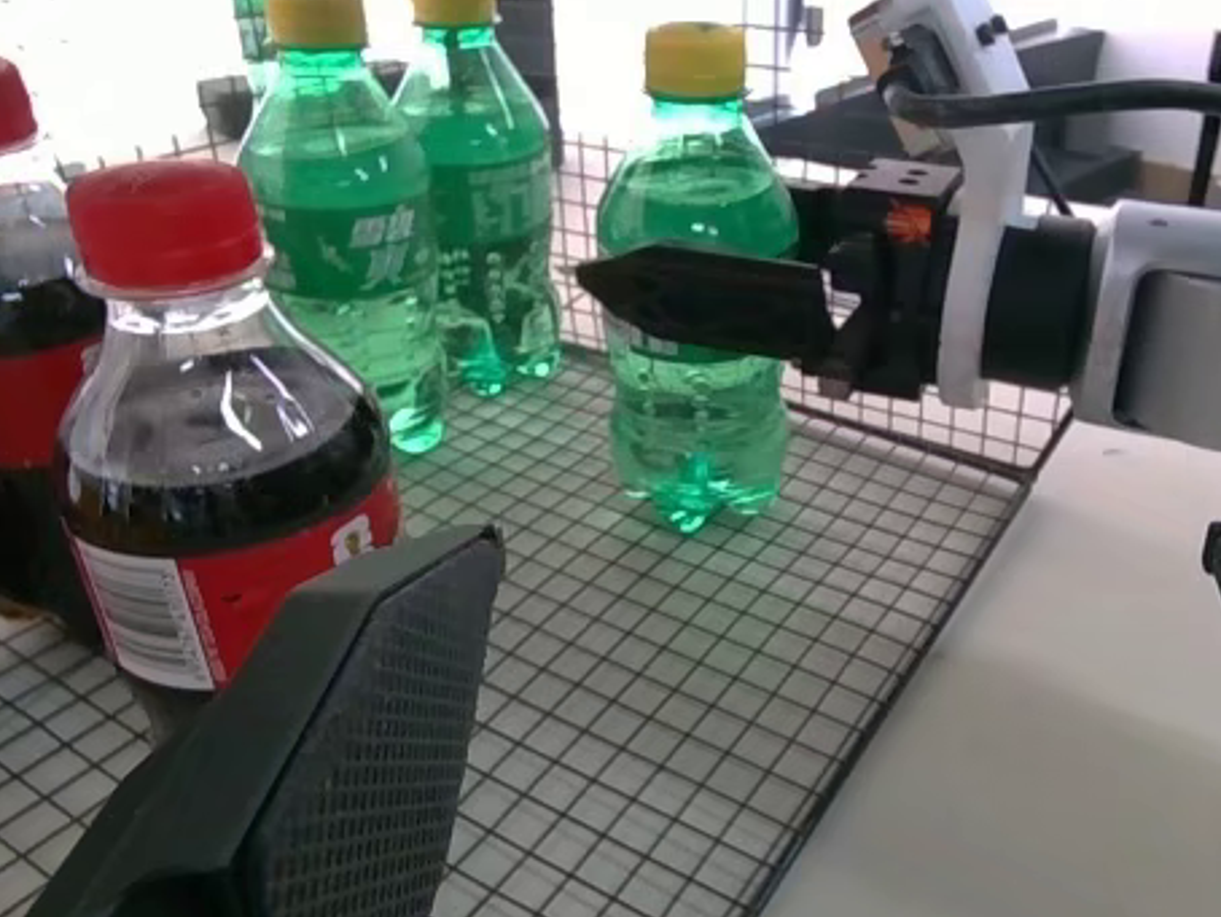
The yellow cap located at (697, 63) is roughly 2.6 centimeters across.
